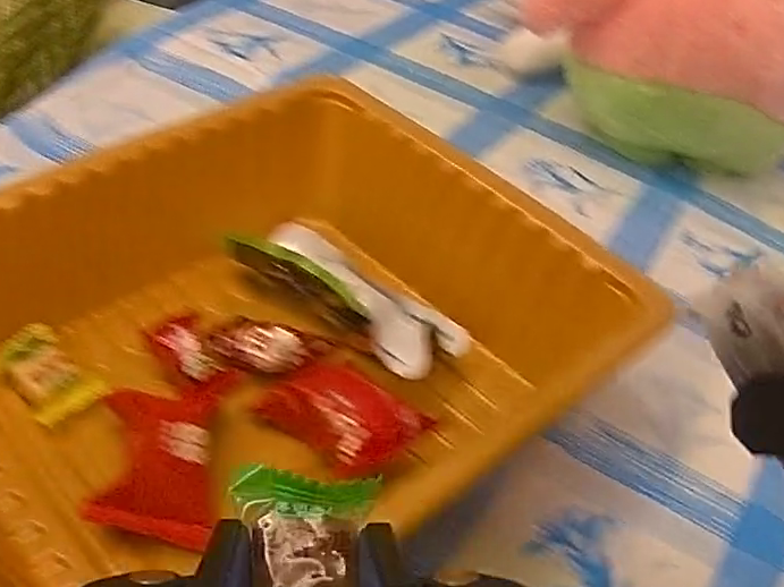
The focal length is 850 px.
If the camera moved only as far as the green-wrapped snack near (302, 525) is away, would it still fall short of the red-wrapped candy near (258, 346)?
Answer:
yes
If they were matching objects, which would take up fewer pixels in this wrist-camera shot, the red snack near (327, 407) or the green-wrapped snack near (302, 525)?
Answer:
the red snack
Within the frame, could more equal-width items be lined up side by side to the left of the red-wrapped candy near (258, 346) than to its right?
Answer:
no
